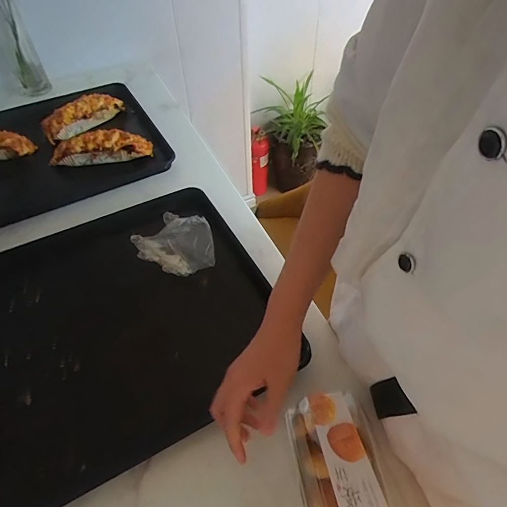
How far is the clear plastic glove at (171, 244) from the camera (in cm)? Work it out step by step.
Edges: (130, 240), (213, 240)
Physical size ≈ 13.7 cm
Size in the image = 213 - 130 = 83 px
Focal length ≈ 370 px
Distance from the camera = focal length · physical size / size in the image = 370 · 13.7 / 83 = 61.1 cm
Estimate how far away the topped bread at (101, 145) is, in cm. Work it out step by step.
Edges: (52, 156), (153, 146)
Physical size ≈ 22.0 cm
Size in the image = √((153 - 52)² + (156 - 146)²) = 101 px
Distance from the camera = focal length · physical size / size in the image = 370 · 22.0 / 101 = 80.6 cm
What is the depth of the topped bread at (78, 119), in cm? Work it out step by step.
Edges: (46, 136), (122, 100)
Physical size ≈ 20.4 cm
Size in the image = √((122 - 46)² + (136 - 100)²) = 84 px
Distance from the camera = focal length · physical size / size in the image = 370 · 20.4 / 84 = 89.9 cm
